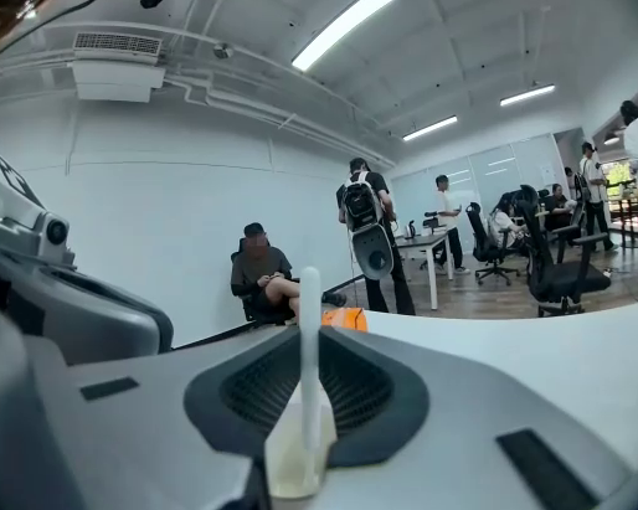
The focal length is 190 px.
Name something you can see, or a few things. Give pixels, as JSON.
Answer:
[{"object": "toothbrush", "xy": [308, 307]}]

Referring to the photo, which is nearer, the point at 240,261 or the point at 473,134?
the point at 240,261

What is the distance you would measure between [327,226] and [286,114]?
6.244 feet

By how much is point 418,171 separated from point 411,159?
40.0cm

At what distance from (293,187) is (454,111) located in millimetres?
4396

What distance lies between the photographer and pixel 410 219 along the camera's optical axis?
15.192 feet

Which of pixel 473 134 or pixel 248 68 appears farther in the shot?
pixel 473 134

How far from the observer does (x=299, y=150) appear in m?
2.935

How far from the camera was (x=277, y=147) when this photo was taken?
8.580 feet

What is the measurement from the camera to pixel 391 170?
474.4 centimetres

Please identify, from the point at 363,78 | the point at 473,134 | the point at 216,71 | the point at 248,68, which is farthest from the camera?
the point at 473,134

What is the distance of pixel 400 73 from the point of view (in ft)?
7.530

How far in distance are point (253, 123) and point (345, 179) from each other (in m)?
2.164

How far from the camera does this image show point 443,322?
1.401ft

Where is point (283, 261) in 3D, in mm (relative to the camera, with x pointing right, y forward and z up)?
(-339, 1787, -63)

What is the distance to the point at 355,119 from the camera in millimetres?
3440

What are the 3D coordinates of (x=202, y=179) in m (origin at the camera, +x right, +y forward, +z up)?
(-1.366, 1.863, 0.868)

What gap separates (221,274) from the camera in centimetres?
202.2
